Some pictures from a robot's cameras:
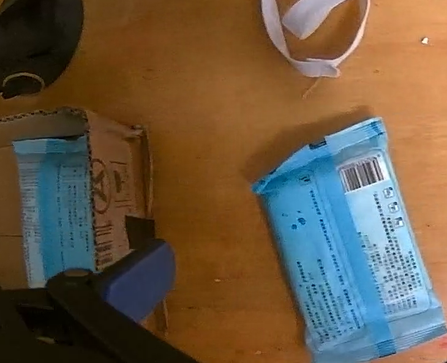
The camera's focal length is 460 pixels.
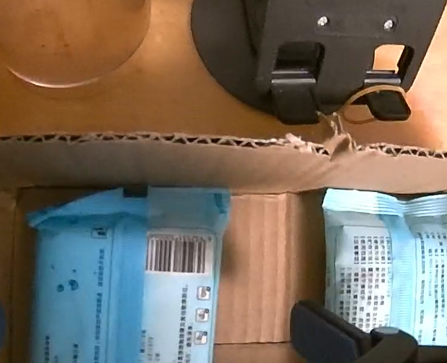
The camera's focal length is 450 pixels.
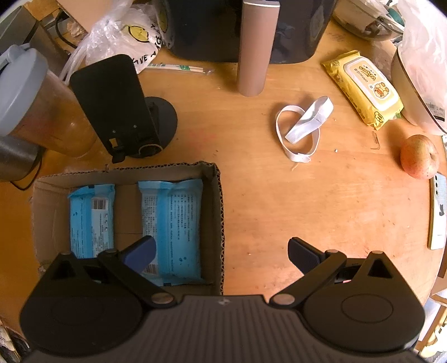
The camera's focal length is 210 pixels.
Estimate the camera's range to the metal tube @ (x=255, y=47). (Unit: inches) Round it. 6 in
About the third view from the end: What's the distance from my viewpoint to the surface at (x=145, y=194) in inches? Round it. 10 in
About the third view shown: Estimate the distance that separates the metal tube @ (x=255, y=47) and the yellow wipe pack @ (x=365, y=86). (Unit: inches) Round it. 7 in
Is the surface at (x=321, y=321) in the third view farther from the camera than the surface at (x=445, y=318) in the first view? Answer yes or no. no
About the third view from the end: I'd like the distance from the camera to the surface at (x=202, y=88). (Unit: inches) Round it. 10 in
